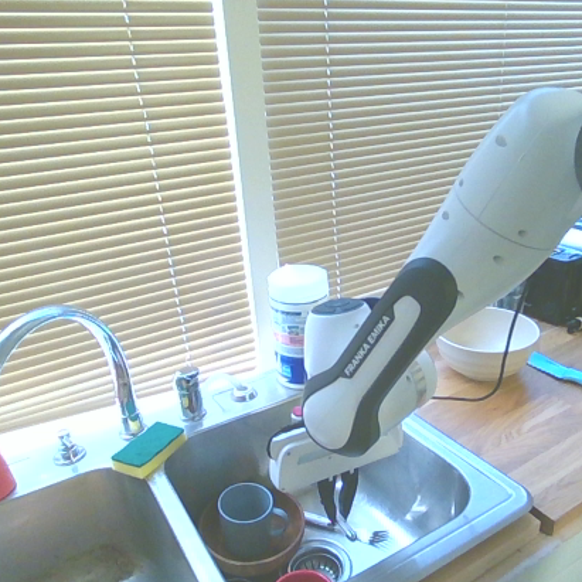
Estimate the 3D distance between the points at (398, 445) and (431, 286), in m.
0.391
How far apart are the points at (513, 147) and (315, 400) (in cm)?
31.7
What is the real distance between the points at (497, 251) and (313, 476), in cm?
43.0
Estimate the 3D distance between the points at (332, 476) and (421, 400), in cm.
21.6
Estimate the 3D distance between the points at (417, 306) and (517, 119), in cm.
17.7
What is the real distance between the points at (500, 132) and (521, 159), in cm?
3.2
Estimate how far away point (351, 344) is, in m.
0.568
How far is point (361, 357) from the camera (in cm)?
55.9
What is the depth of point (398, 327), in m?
0.529
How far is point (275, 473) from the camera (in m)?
0.752
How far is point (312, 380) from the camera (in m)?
0.619
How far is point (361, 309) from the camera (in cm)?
69.9
